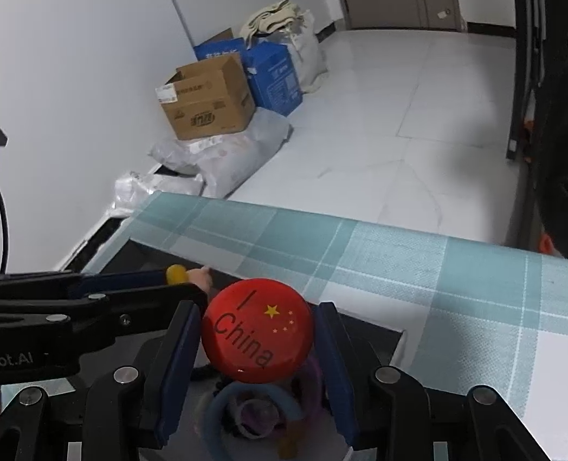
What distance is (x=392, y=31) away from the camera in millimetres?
1879

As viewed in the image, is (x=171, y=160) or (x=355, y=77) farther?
(x=355, y=77)

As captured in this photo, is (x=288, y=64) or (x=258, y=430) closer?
(x=258, y=430)

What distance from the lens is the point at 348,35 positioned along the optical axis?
197.3cm

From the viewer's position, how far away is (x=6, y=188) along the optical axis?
0.683 meters

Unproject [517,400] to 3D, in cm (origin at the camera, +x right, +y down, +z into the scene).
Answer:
(12.6, 9.0, 12.8)

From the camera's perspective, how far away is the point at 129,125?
991mm

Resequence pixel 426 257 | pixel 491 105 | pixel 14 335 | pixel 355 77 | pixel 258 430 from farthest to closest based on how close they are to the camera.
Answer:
pixel 355 77, pixel 491 105, pixel 426 257, pixel 258 430, pixel 14 335

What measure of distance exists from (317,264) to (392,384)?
162mm

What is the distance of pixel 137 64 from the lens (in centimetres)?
94.7

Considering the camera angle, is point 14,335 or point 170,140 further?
point 170,140

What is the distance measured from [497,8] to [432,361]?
2311 mm

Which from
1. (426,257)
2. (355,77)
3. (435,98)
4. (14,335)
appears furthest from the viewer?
(355,77)

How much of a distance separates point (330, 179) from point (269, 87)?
468 millimetres

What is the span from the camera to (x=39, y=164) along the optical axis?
2.490 feet

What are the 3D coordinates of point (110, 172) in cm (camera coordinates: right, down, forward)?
(-56.4, -18.9, 97.8)

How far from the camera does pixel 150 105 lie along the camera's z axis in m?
1.040

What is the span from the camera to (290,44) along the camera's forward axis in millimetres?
1207

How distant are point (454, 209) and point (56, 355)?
2.814 ft

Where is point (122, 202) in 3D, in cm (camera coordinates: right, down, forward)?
(-51.8, -8.9, 98.8)

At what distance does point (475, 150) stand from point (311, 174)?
1.742ft

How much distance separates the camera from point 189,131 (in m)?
1.062

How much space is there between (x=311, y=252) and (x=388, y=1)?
7.562ft
